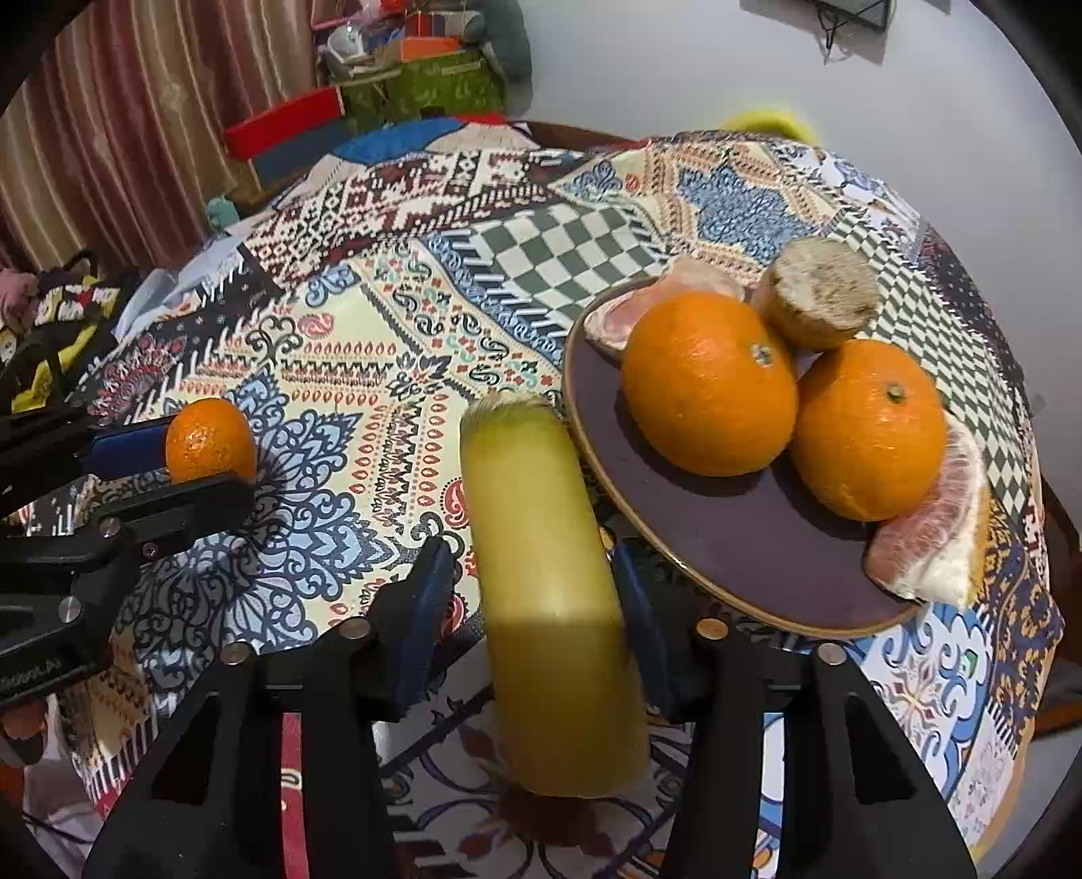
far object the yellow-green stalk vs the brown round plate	brown round plate
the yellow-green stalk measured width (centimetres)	3.3
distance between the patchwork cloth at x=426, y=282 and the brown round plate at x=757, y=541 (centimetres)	17.2
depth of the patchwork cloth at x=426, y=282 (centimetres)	17.7
